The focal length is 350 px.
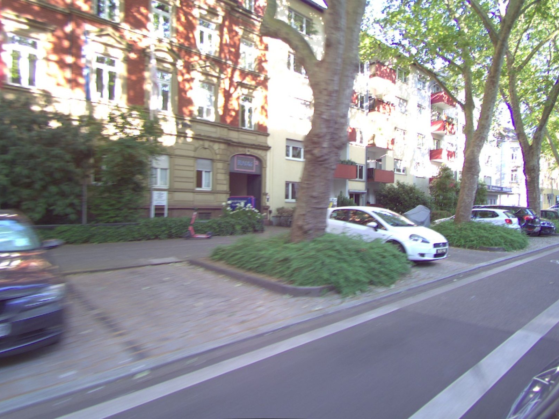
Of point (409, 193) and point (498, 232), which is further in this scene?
point (409, 193)

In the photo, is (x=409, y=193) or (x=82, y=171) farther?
(x=409, y=193)

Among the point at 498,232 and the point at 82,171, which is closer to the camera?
the point at 82,171

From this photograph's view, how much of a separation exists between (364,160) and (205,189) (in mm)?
15248

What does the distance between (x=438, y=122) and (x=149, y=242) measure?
33.0 meters

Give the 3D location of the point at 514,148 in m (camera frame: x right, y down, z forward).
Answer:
(39.44, -9.92, 59.85)

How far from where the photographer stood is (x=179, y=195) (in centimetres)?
1724

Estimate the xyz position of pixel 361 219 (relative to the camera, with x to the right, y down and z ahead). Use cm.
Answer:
(234, 27, 1011)

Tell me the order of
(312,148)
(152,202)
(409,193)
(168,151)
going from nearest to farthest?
1. (312,148)
2. (152,202)
3. (168,151)
4. (409,193)

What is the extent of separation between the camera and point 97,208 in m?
12.2

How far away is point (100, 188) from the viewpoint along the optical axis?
12.1m

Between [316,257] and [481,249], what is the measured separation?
8.66 metres

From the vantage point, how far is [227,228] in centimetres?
1506

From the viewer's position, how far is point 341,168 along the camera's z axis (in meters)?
25.1

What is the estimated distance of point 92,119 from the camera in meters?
12.6

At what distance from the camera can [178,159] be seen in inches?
674

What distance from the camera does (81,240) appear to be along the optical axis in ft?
36.9

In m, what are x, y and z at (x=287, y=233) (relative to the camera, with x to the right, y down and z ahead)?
(0.20, 0.58, 8.91)

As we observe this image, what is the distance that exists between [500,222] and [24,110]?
19546 mm

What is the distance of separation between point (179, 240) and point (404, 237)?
7.90 m

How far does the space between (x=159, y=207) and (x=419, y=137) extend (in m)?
28.4

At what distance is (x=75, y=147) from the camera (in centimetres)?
1072

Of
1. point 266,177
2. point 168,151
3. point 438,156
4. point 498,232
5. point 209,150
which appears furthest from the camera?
point 438,156
